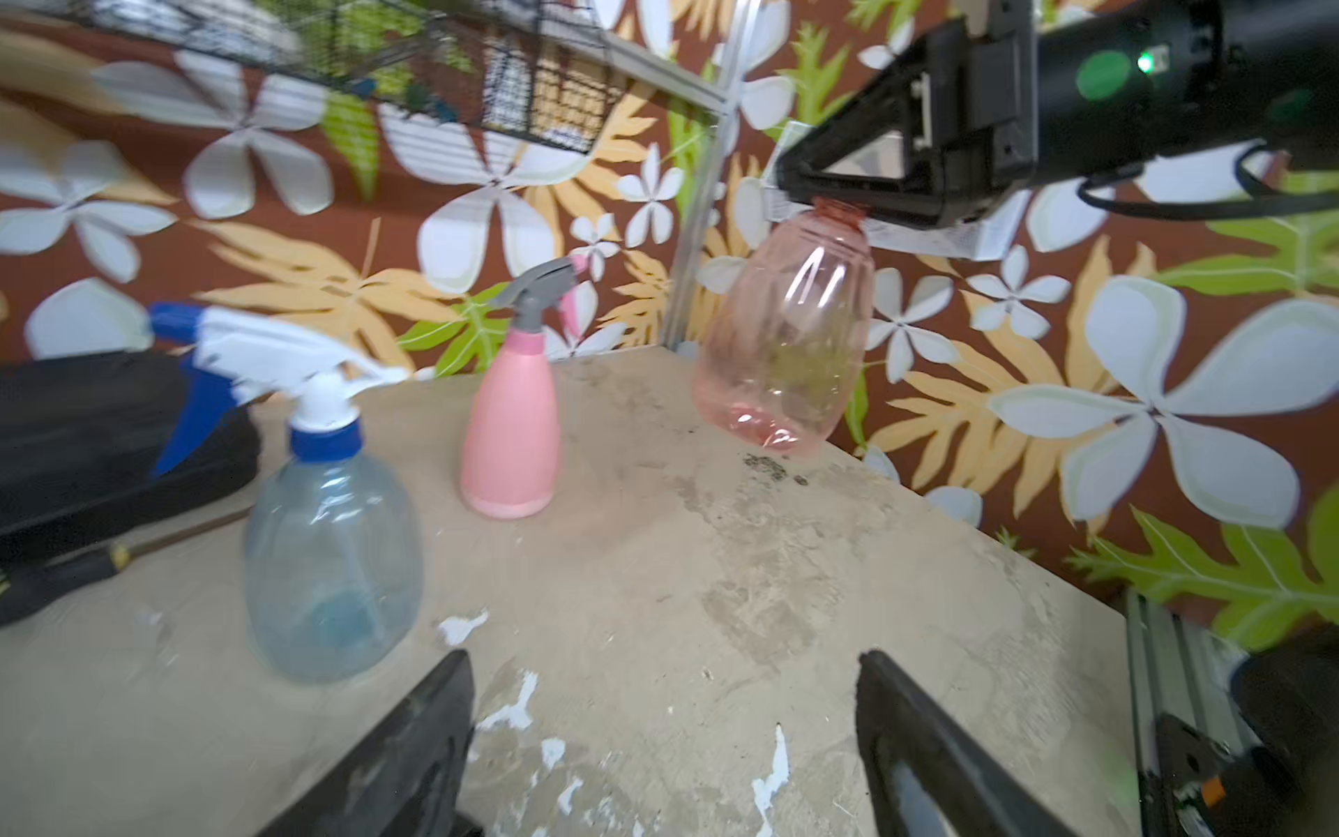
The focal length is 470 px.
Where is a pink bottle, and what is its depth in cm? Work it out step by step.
Pixel: (509, 469)
Endpoints: (502, 518), (536, 266)
Size in pixels = sqrt((536 - 502)^2 + (518 - 266)^2) = 254 px
True size: about 19.6 cm
Depth = focal length * true size / size in pixels = 470 * 19.6 / 254 = 36.3 cm
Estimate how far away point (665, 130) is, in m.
0.72
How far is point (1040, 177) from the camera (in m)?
0.20
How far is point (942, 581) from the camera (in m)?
0.48
